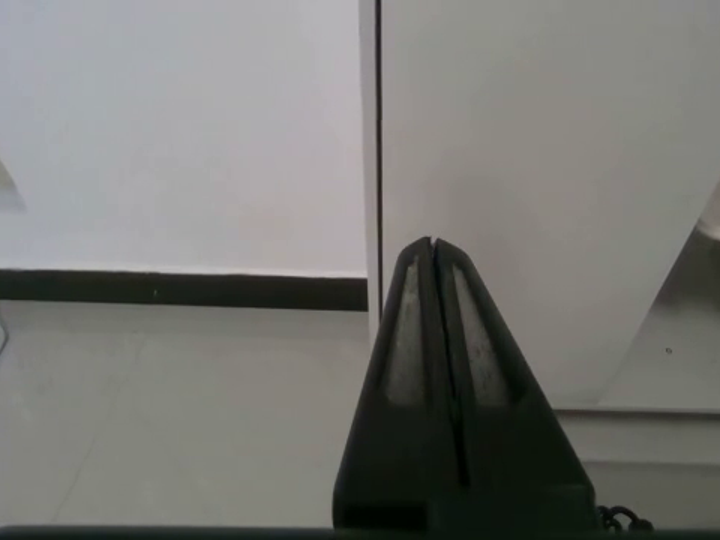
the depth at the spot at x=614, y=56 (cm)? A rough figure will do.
Somewhere near 31 cm.

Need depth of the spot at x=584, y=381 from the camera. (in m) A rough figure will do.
That's 0.55 m.

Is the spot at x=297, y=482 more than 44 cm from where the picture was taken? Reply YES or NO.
YES.

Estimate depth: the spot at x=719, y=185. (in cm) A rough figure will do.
Maybe 50 cm.

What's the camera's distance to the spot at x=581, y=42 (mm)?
Somewhere near 304 mm.

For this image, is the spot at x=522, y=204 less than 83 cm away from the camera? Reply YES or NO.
YES.

